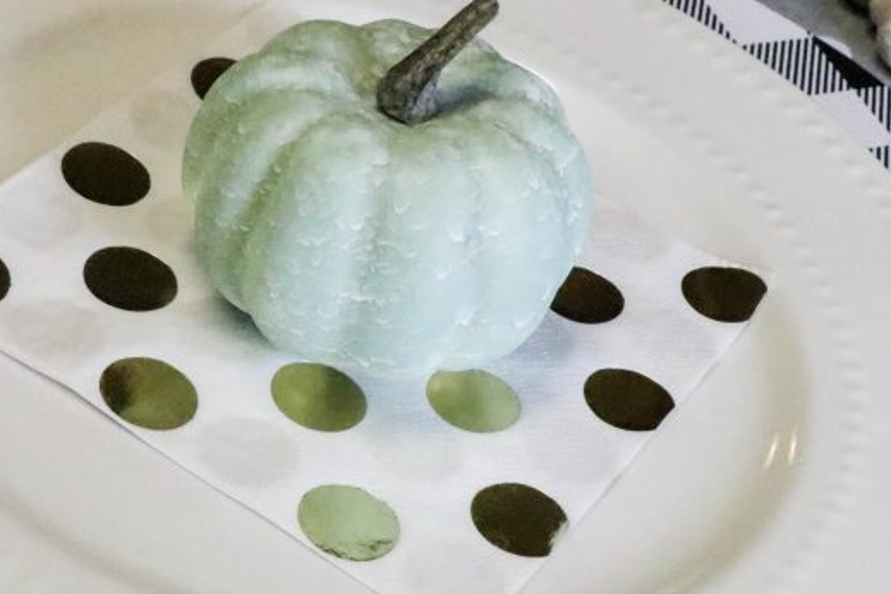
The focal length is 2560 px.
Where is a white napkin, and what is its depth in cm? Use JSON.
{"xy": [237, 380], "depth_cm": 47.5}
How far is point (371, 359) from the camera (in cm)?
47.0
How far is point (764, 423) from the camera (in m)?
0.492
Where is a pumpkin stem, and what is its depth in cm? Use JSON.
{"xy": [430, 62], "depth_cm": 46.4}
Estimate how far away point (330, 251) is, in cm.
45.8
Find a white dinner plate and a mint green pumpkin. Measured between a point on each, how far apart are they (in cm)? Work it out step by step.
White dinner plate: pixel (179, 589), depth: about 43.7 cm
Mint green pumpkin: pixel (387, 198), depth: about 45.6 cm
Difference across the image: about 7.7 cm
Depth difference = 45.6 - 43.7 = 1.9 cm
Straight-line distance = sqrt(difference across the image^2 + depth difference^2) = sqrt(7.7^2 + 1.9^2) = 7.9 cm
